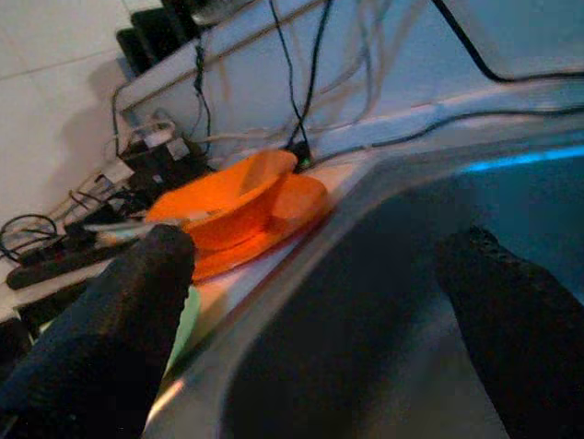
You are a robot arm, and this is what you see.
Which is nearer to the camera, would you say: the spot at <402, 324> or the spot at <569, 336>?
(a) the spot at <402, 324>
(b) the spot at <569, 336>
b

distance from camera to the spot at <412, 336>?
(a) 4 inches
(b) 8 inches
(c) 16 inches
c

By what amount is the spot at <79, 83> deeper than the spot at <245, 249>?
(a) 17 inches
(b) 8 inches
a

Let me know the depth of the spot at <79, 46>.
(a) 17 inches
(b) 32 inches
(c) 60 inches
b

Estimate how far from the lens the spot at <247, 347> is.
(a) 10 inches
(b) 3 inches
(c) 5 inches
a

